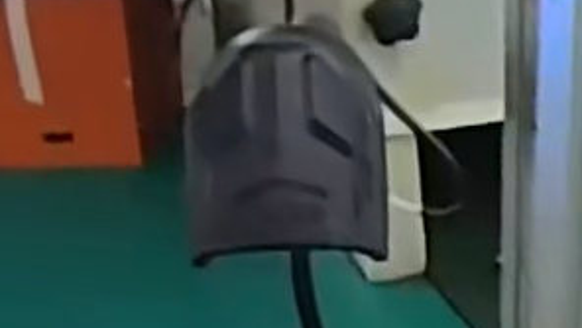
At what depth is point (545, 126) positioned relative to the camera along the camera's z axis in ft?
1.811

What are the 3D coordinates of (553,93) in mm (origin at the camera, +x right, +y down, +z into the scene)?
(112, -30, 548)

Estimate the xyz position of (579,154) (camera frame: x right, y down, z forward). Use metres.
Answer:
(0.126, -0.004, 0.558)

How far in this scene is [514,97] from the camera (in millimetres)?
573

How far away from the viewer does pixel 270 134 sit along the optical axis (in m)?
0.463

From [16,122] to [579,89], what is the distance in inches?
27.11

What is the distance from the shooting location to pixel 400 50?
0.807 metres

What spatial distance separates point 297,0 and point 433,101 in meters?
0.107

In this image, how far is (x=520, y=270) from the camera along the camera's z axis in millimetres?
587

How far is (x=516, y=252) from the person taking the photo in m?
0.593

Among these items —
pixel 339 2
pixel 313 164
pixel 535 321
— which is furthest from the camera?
pixel 339 2

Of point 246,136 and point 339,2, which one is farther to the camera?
point 339,2

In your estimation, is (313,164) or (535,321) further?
(535,321)

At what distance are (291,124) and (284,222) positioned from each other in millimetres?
37

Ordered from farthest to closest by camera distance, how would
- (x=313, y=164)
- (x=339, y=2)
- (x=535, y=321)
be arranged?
(x=339, y=2), (x=535, y=321), (x=313, y=164)

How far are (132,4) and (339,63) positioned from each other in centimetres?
65.8

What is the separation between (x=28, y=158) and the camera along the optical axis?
114.3cm

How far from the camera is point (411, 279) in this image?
860 millimetres

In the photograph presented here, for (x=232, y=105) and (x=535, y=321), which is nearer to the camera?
(x=232, y=105)

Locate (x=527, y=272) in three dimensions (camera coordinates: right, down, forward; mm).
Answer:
(108, 49, 582)

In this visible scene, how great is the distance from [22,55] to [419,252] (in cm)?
41.4

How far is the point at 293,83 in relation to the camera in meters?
0.462

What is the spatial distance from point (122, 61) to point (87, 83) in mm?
37
